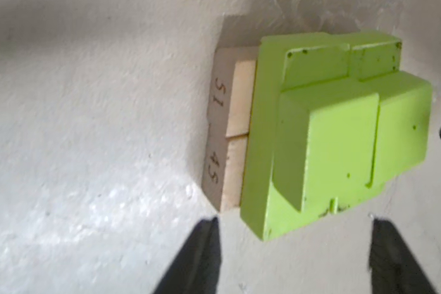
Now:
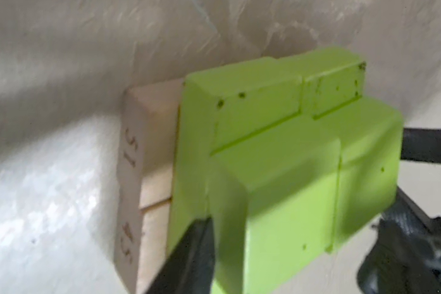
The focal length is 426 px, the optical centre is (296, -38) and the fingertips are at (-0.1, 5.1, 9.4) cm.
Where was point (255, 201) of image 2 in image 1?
[314, 124]
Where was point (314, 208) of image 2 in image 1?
[358, 146]
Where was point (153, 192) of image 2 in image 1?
[235, 126]
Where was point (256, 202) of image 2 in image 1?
[314, 125]
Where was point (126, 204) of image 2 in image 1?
[214, 138]
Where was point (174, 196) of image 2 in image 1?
[250, 131]
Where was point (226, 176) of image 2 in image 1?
[293, 107]
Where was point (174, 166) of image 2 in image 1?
[252, 107]
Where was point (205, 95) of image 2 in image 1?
[277, 49]
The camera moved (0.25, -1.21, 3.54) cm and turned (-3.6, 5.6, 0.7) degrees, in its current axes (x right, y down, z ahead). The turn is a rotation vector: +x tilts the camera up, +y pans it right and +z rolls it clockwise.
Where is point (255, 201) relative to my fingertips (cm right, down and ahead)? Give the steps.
In image 1: (314, 124)
Lens distortion: small
With the camera's turn undone = (314, 124) rotated by (3.6, -5.6, -0.7) degrees = (274, 94)
Parallax in y = 94 - 201 = -107 px
Pixels from centre = 94 - (-38) = 132 px
Depth = (focal length * move down - pixels from centre * move ahead) / parallax = (426 * (-1.21) - 132 * 3.54) / (-107) = (-515.46 - 467.28) / (-107) = -982.74 / (-107) = 9.2 cm
Right of the camera ~ -0.9 cm
Down from the camera ~ 4.8 cm
Offset = (right, down, depth) - fingertips = (-0.9, 4.8, 9.2) - (-0.1, 5.1, 9.4) = (-0.8, -0.3, -0.2) cm
Is that point where the fingertips would close? yes
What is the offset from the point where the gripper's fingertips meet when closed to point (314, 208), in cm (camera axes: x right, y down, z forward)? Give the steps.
In image 1: (358, 146)
Lens distortion: small
With the camera's turn undone = (358, 146) rotated by (3.6, -5.6, -0.7) degrees = (317, 113)
Parallax in y = 113 - 208 = -95 px
Pixels from centre = 113 - (-38) = 151 px
Depth = (focal length * move down - pixels from centre * move ahead) / parallax = (426 * (-1.21) - 151 * 3.54) / (-95) = (-515.46 - 534.54) / (-95) = -1050 / (-95) = 11.1 cm
Right of the camera ~ 0.5 cm
Down from the camera ~ 6.0 cm
Offset = (right, down, depth) - fingertips = (0.5, 6.0, 11.1) - (-0.1, 5.1, 9.4) = (0.6, 0.9, 1.7) cm
Is that point where the fingertips would close? maybe
